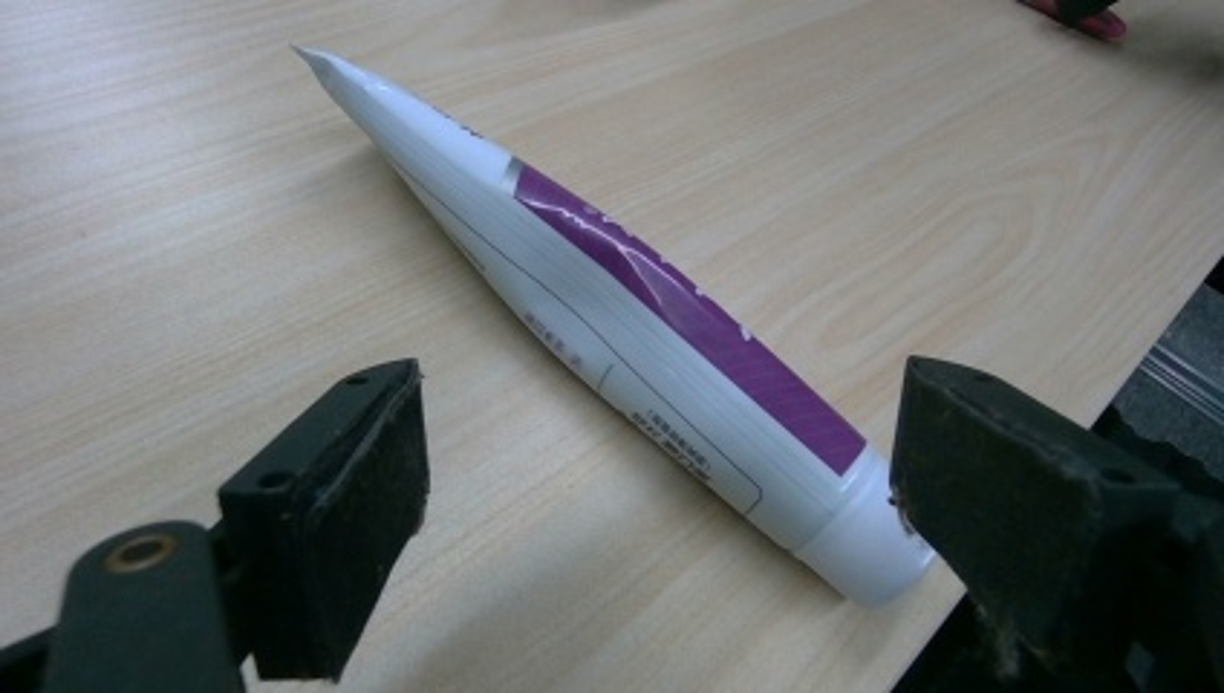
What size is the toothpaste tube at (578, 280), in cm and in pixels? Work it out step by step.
Physical size ≈ 19.4 cm
Edges: (313, 50), (919, 576)
Apparent size = √((919 − 313)² + (576 − 50)²) = 802 px
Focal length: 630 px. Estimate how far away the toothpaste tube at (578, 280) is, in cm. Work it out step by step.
Depth = focal length × physical size ÷ apparent size = 630 × 19.4 ÷ 802 = 15.2 cm
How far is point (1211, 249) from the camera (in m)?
0.241
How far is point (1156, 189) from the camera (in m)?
0.260
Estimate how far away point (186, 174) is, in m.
0.182
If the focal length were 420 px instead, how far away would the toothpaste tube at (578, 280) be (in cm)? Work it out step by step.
Depth = focal length × physical size ÷ apparent size = 420 × 19.4 ÷ 802 = 10.2 cm
